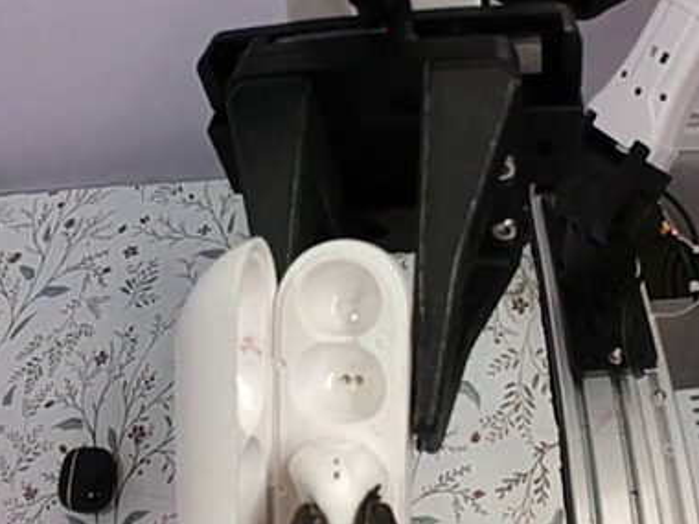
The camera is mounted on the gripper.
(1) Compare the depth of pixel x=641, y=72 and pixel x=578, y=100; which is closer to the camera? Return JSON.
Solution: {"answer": "pixel x=578, y=100"}
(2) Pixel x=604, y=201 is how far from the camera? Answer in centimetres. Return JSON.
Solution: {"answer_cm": 40.0}
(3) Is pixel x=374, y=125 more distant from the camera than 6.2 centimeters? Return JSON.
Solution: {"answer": true}
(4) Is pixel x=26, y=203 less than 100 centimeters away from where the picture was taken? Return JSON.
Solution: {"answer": true}
